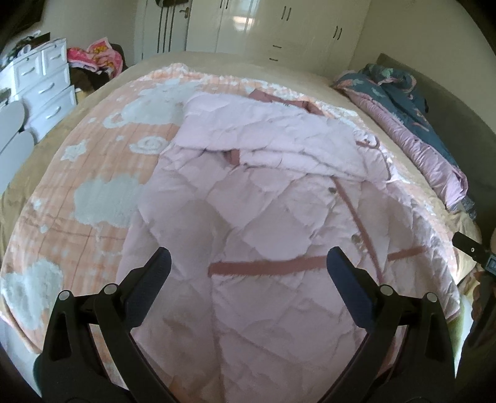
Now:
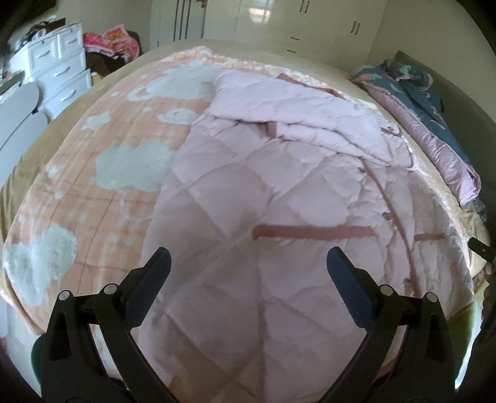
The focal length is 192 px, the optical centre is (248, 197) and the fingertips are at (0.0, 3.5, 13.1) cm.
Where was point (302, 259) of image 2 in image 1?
[254, 295]
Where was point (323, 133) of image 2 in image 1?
[289, 156]
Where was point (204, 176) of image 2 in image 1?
[165, 216]
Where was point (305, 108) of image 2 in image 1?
[270, 132]
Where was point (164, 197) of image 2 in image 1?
[130, 236]
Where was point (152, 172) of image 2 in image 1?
[123, 207]
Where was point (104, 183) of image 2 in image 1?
[81, 219]
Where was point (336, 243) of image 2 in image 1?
[293, 277]
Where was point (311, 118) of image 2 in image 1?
[276, 142]
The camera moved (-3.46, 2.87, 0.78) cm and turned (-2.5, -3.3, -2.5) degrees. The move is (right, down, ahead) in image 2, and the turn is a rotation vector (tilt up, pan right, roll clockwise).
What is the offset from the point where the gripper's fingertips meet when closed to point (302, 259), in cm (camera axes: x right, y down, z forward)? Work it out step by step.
Match in image 1: (254, 295)
Lens distortion: too large to triangulate
Depth by eye: about 15.2 cm
Right of the camera: about 4.6 cm
Down from the camera: about 5.3 cm
From the fingertips = (right, down, depth) - fingertips = (4.6, 5.3, 15.2) - (0.0, 3.5, 13.1) = (4.6, 1.8, 2.1) cm
Is that point where the fingertips would close? no
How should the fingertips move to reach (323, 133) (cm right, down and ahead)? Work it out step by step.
Match in image 1: (289, 156)
Lens distortion: too large to triangulate
Depth by eye: about 27.5 cm
Right of the camera: about 11.9 cm
Down from the camera: about -10.3 cm
From the fingertips = (right, down, depth) - fingertips = (11.9, -10.3, 27.5) - (0.0, 3.5, 13.1) = (11.9, -13.8, 14.4) cm
Is that point where the fingertips would close? no
